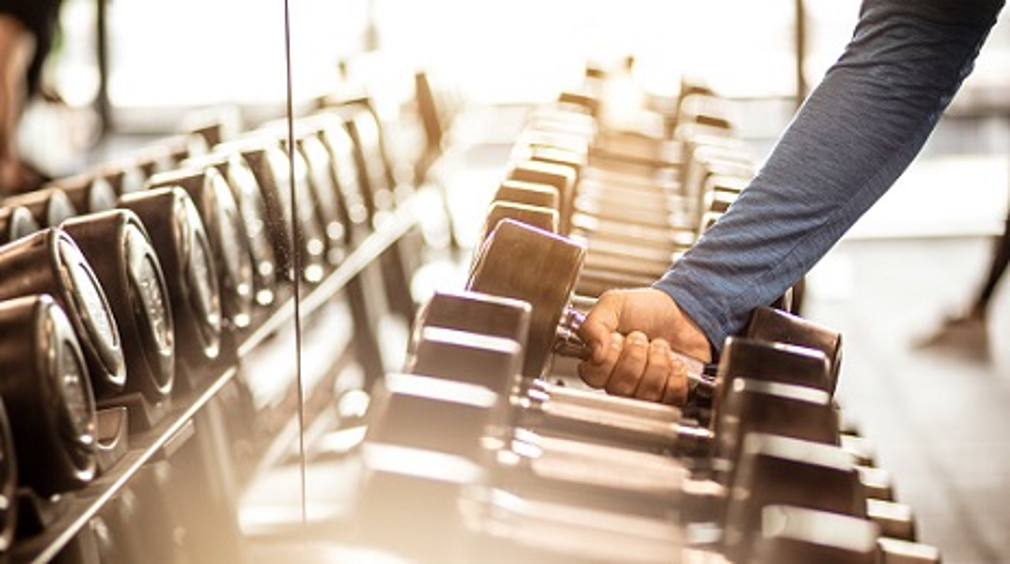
How wide is the dumbbell handle located at (584, 351) where the fingers would close on it? Tell me briefly. Answer: 0.1 ft wide.
The dumbbell handle located at (584, 351) or the dumbbell located at (582, 462) bigger? Answer in a sentence. Answer: The dumbbell is bigger.
which is nearer, the dumbbell located at (582, 462) or the dumbbell handle located at (584, 351)
Answer in a sentence. Answer: It looks like the dumbbell is nearer.
